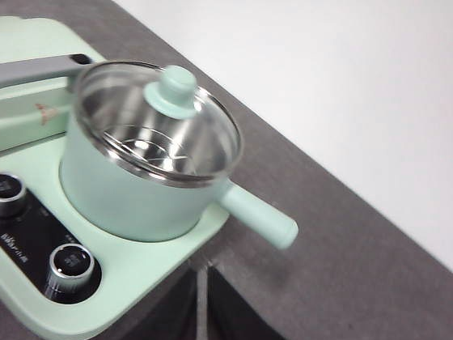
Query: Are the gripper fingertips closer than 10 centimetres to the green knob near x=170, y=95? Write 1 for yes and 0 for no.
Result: 0
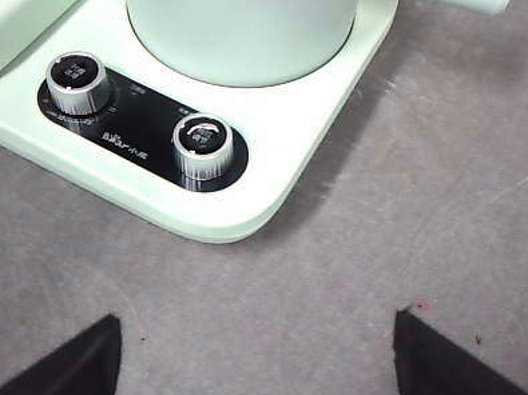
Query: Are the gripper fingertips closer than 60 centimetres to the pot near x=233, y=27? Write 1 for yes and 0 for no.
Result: 1
